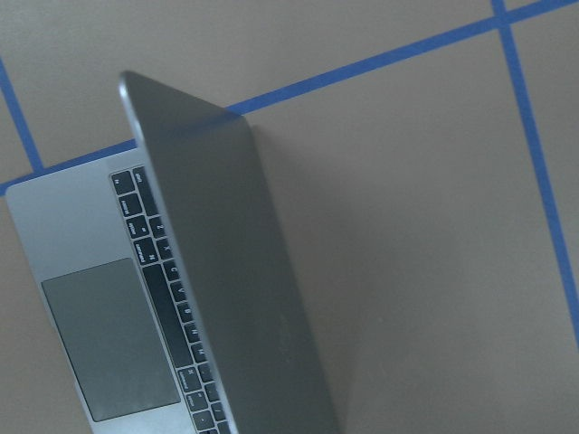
Pick the nearer of the spot at pixel (190, 135) and the spot at pixel (40, 342). The spot at pixel (190, 135)
I'm wondering how far the spot at pixel (563, 392) is from the spot at pixel (88, 231). 43.5 cm
If I'm looking through this camera, how far away is the spot at pixel (452, 379)? 37.2 cm
What's the range from the camera to the spot at pixel (281, 174)? 35.4 cm
Work out how far the spot at pixel (102, 405) is from the camera's viewpoint. 37.4 cm
How far is the spot at pixel (102, 405) from the spot at pixel (452, 379)? 31.2 cm
If you measured straight from the spot at pixel (281, 174) to the spot at pixel (40, 342) with a ruler, what would you get? 25.9 cm
